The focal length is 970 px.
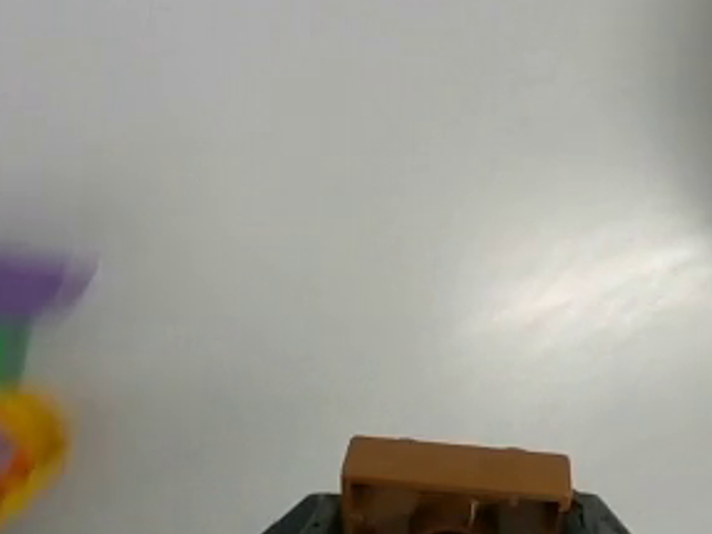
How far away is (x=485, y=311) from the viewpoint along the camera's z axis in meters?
0.309

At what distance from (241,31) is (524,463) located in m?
0.210

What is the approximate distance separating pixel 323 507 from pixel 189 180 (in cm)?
18.7

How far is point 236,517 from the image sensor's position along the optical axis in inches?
11.95

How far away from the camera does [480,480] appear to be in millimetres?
129

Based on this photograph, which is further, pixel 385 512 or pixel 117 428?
pixel 117 428

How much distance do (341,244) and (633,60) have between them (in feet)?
0.364

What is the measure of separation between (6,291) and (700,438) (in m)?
0.216

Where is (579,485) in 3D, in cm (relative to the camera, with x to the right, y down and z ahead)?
(7.3, 7.1, 30.7)

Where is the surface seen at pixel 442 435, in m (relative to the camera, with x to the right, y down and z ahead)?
(0.028, 0.054, 0.306)

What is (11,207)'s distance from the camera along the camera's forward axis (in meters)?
0.306

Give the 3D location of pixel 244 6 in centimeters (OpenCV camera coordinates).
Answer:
(-3.2, -7.7, 31.1)

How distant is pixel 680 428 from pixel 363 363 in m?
0.107

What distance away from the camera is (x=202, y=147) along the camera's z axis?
309mm

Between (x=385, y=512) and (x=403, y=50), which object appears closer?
(x=385, y=512)

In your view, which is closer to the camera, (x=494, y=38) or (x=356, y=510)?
(x=356, y=510)

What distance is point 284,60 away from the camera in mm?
311

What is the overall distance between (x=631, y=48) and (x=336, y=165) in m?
0.102

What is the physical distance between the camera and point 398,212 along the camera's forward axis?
1.015 feet

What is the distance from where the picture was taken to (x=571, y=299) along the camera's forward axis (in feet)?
1.016

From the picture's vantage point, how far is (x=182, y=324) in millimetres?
306
